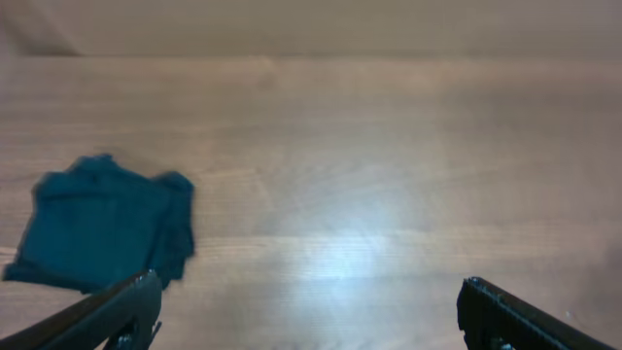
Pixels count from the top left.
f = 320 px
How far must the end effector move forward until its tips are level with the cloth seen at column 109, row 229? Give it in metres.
0.284 metres
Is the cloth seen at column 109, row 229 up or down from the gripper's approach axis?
down
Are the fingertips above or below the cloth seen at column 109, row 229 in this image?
below
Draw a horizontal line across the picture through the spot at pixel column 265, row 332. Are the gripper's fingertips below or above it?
above
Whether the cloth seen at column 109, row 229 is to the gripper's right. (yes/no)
no
